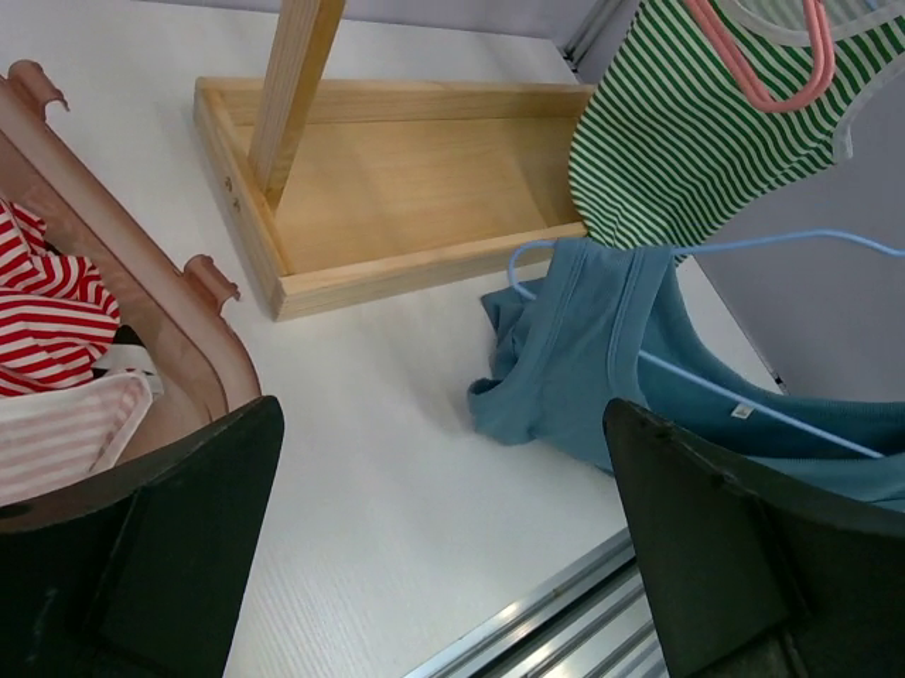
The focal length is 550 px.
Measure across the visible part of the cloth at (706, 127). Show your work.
Real size ≈ 26.5 cm
Endpoints: (580, 118), (851, 139)
Size in the image = √((851 − 580)² + (139 − 118)²) = 272 px
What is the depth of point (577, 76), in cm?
93.8
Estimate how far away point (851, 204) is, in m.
0.70
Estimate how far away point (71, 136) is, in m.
0.48
